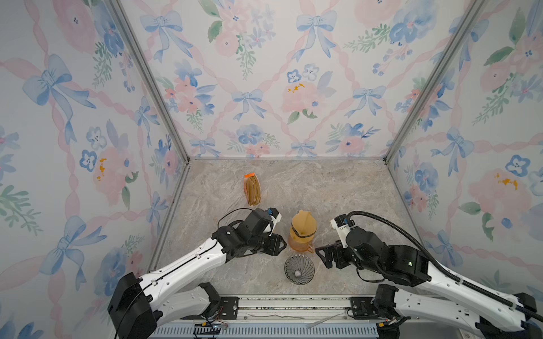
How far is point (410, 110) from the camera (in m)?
1.043
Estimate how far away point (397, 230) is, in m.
0.472
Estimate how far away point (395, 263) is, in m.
0.492
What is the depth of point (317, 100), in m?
1.012
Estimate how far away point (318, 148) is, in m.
1.243
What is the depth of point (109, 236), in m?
0.675
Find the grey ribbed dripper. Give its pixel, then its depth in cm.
(299, 269), 82.5 cm
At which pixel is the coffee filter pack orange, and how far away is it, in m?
(251, 185), 1.016 m
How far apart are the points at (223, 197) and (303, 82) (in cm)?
66.5
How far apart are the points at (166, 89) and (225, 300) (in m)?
0.928
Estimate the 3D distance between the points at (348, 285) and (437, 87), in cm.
91.6
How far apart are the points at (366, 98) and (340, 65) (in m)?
0.218
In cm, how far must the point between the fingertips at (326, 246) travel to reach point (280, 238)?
16.1
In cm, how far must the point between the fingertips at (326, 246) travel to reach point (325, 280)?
20.1
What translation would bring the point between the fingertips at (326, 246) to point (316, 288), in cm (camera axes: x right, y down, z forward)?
-1.7, 18.8, 9.2
